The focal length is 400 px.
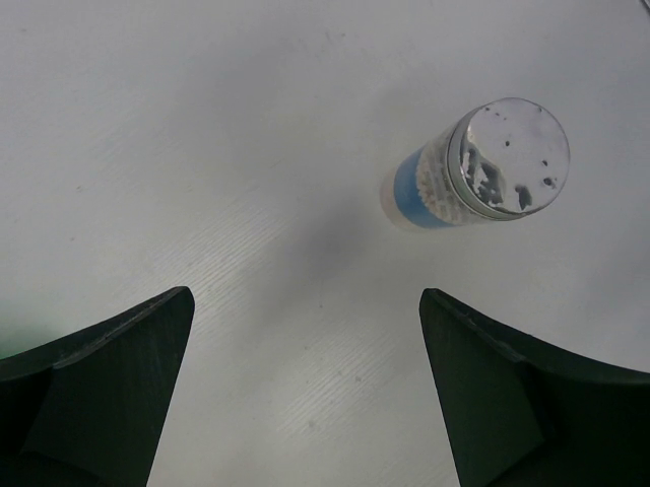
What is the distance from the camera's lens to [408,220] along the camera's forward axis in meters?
0.305

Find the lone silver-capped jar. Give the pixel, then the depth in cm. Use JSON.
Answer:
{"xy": [488, 167], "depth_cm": 18.3}

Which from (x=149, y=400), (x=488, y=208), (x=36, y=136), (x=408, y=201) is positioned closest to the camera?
(x=149, y=400)

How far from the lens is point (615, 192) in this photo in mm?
345

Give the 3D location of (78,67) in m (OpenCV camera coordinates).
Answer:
(-0.192, -0.145, 0.311)

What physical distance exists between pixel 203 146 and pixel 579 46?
0.334m

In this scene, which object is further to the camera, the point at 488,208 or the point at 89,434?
the point at 488,208

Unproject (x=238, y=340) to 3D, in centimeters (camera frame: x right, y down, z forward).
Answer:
(-6.7, 7.3, 32.0)

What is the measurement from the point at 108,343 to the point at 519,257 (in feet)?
1.083

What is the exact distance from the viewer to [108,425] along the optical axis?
93mm

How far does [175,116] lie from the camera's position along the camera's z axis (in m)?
0.316

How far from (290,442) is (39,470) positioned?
0.916 ft

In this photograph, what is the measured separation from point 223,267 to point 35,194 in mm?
158

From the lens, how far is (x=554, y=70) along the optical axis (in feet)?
1.116

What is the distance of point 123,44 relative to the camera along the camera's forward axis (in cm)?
31.3

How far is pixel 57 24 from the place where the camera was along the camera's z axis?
0.309 m

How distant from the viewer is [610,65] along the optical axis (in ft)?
1.130

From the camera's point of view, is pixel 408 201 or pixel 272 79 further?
pixel 272 79
